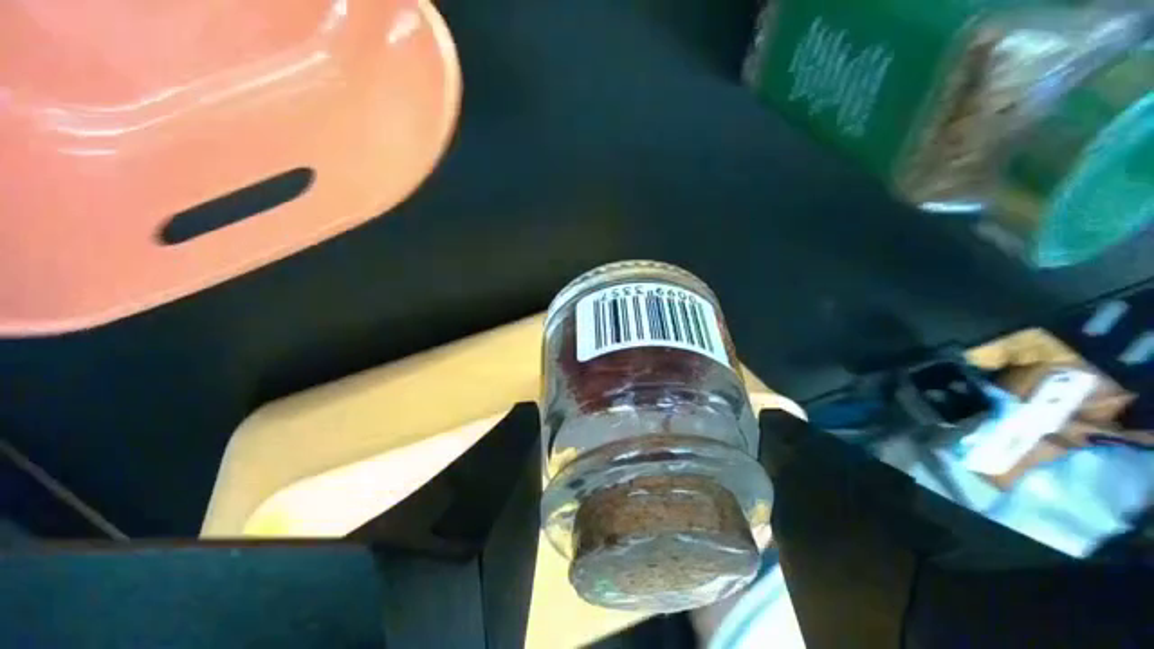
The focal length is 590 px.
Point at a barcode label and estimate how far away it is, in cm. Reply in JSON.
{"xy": [646, 314], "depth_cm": 10.1}
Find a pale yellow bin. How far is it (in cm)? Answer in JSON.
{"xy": [338, 449], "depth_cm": 17.2}
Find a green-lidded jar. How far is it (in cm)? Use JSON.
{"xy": [979, 96], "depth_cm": 11.8}
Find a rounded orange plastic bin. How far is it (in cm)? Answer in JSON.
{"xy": [274, 105], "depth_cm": 14.4}
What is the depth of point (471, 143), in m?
0.178
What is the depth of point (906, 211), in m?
0.275
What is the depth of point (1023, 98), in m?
0.112
